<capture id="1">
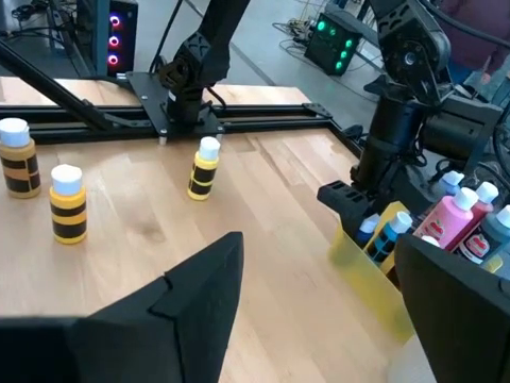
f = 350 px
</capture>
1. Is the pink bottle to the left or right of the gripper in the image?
Right
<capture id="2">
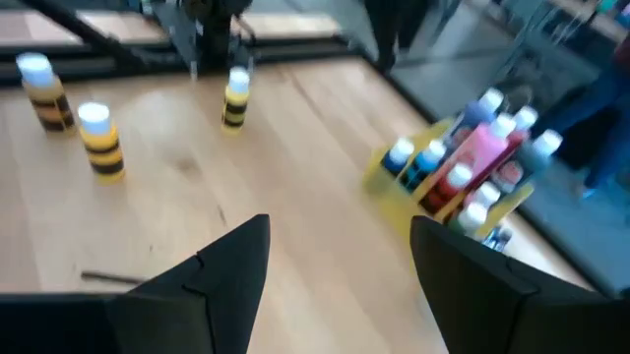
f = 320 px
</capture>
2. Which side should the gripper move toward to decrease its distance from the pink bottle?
Right
